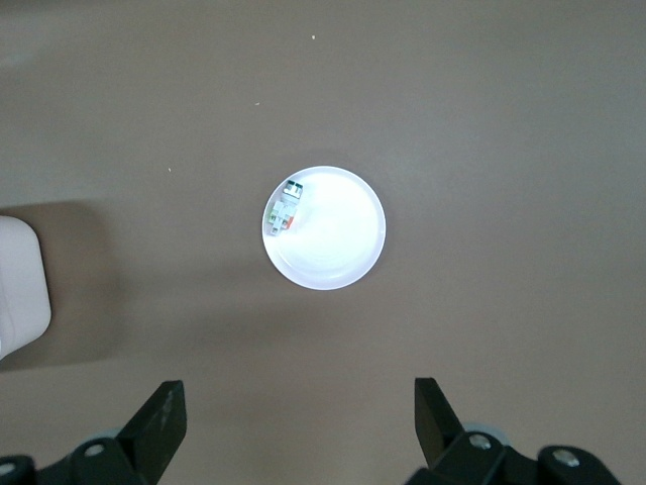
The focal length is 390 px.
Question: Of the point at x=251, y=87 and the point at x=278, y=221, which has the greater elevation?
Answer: the point at x=278, y=221

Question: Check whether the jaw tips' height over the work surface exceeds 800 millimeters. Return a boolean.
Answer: false

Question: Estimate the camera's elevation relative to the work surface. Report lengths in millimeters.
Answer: approximately 601 millimeters

